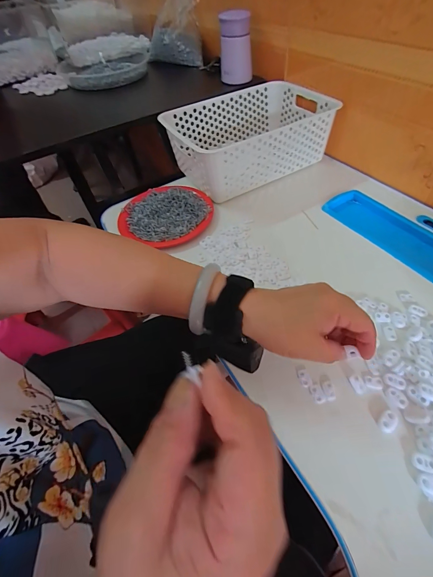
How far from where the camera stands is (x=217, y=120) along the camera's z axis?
23.75 inches

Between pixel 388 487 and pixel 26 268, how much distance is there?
37.3 centimetres

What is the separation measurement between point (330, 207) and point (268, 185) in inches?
5.18

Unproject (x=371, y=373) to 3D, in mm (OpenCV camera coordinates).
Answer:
(173, 91, 320)

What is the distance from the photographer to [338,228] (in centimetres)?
46.7

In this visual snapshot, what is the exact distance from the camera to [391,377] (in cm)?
31.1

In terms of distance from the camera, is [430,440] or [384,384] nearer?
[430,440]

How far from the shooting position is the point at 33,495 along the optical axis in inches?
9.24

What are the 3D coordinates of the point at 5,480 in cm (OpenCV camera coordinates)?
(-14.7, 13.3, 22.4)

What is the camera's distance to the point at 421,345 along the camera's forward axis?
322mm

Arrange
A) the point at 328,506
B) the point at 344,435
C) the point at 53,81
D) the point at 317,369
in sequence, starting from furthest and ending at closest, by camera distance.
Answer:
the point at 53,81 > the point at 317,369 > the point at 344,435 > the point at 328,506

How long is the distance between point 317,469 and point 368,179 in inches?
19.41

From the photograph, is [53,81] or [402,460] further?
[53,81]

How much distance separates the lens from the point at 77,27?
97.2 cm

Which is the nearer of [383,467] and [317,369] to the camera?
[383,467]

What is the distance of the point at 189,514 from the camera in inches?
4.86

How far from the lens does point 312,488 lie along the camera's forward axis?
0.270 meters

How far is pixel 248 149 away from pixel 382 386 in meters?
0.391

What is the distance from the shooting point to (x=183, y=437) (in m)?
0.139

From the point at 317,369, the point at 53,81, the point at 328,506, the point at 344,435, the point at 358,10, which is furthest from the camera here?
the point at 53,81

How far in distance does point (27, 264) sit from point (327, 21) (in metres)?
0.609

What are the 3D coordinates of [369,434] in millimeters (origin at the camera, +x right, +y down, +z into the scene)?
(151, 139, 287)

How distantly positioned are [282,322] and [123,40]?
111.5 centimetres
